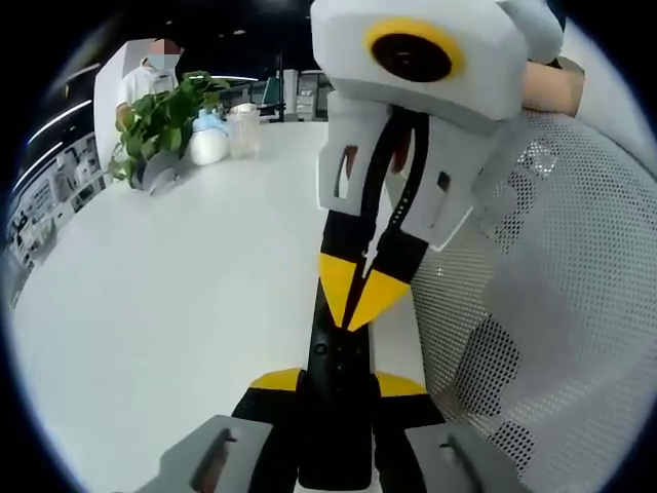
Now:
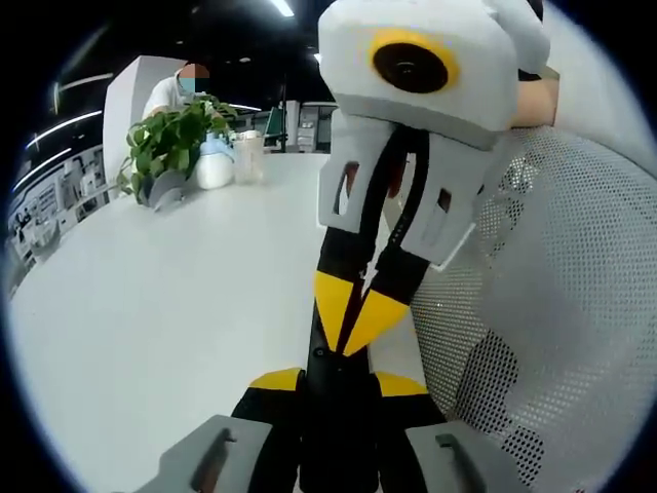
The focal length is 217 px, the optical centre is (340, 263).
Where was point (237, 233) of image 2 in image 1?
[234, 212]
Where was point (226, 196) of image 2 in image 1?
[222, 172]
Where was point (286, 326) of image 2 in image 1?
[286, 313]
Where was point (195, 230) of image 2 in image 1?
[191, 211]
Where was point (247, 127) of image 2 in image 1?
[244, 98]
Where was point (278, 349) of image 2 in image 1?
[279, 339]
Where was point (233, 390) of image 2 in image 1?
[236, 384]
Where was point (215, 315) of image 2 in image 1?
[213, 305]
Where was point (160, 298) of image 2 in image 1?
[158, 289]
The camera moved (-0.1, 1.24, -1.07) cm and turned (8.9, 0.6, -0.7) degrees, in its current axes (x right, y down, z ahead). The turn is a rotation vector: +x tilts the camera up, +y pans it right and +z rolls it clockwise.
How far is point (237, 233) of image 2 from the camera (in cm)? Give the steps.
Match in image 1: (234, 212)
Lens distortion: too large to triangulate
Depth: about 28.2 cm
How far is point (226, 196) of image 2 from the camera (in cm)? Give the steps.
Match in image 1: (222, 172)
Lens distortion: too large to triangulate
Depth: about 43.2 cm
